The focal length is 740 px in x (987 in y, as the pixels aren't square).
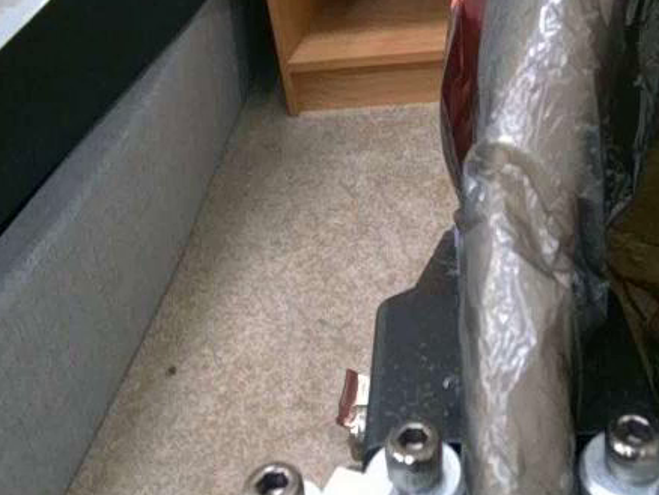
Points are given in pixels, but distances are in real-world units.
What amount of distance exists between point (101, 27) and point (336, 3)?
52.8 centimetres

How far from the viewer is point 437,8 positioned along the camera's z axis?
1140 millimetres

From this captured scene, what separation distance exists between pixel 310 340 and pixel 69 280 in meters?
0.238

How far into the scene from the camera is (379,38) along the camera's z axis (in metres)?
1.117

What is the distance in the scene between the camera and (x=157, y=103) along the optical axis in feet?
2.806

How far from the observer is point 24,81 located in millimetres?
683

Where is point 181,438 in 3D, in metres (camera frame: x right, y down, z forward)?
(-0.141, 0.139, 0.744)

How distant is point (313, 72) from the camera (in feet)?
3.635

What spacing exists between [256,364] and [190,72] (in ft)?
0.994

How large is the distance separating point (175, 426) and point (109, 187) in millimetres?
191

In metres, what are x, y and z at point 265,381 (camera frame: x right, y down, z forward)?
(-0.062, 0.102, 0.768)

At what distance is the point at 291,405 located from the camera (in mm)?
742

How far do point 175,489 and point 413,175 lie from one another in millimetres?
420

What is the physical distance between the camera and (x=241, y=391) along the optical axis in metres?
0.766

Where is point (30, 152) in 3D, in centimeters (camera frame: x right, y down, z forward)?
(-26.2, -6.4, 69.0)

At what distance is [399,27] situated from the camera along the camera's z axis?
1.128m

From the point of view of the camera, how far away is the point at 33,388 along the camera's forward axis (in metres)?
0.675
